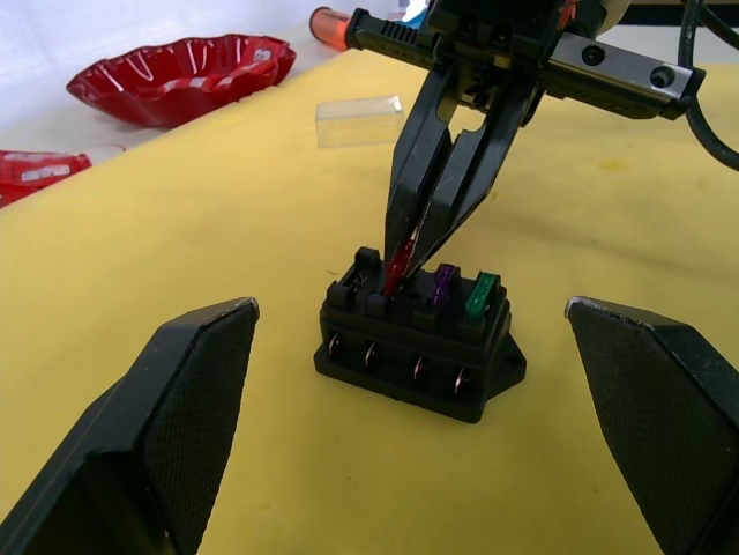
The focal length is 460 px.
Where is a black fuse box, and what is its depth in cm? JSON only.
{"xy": [409, 349], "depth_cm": 15.7}
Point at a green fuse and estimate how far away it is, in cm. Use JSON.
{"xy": [486, 280], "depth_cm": 15.5}
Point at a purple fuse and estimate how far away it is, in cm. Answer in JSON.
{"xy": [445, 274], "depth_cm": 16.1}
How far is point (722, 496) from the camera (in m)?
0.06
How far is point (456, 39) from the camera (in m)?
0.14
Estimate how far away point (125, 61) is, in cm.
52.3
